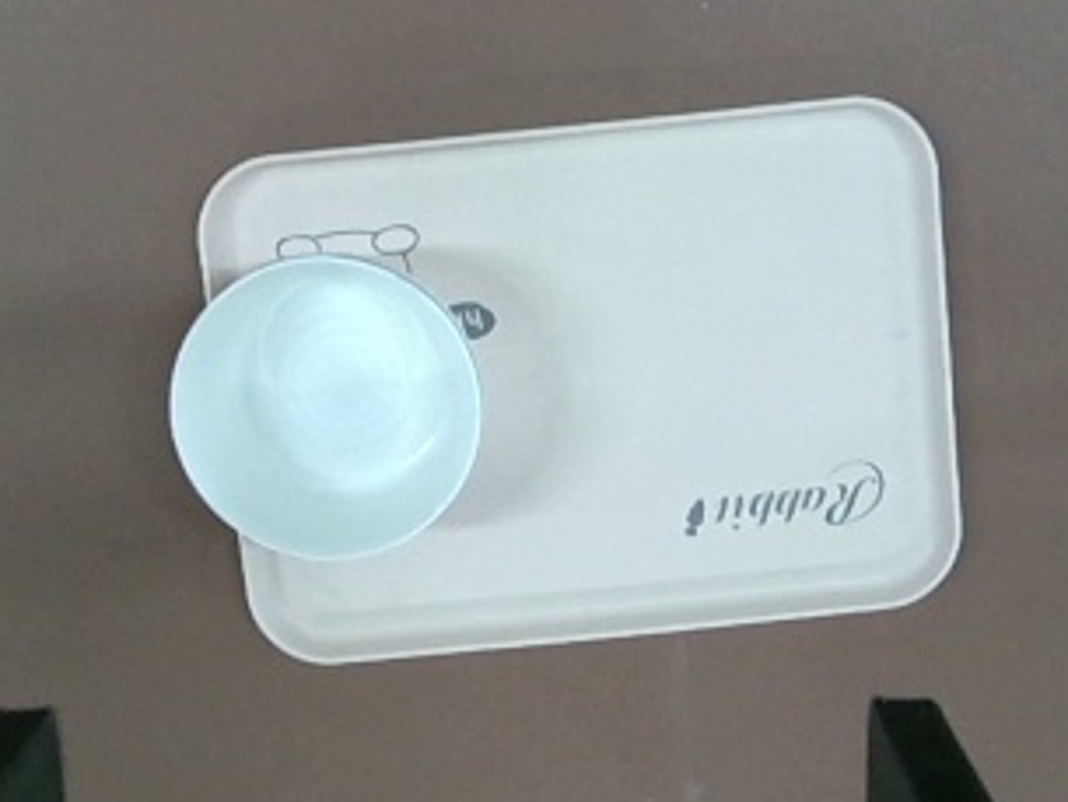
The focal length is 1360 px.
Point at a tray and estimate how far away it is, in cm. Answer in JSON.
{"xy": [698, 302], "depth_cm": 57.0}
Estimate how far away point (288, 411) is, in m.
0.56
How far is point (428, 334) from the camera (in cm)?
53.9
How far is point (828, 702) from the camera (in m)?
0.59
